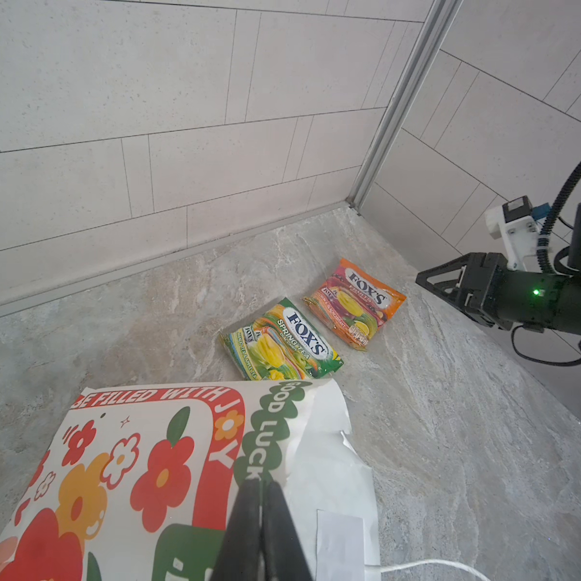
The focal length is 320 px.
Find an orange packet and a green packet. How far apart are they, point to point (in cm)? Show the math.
Orange packet: at (352, 303), depth ≈ 54.6 cm
Green packet: at (278, 347), depth ≈ 47.1 cm
Offset across the image ≈ 14.5 cm
Depth offset = 54.6 − 47.1 = 7.5 cm
Straight-line distance = √(offset across the image² + depth offset²) = √(14.5² + 7.5²) = 16.3 cm
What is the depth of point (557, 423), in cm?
52.7
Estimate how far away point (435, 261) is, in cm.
72.6
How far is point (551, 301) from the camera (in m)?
0.34
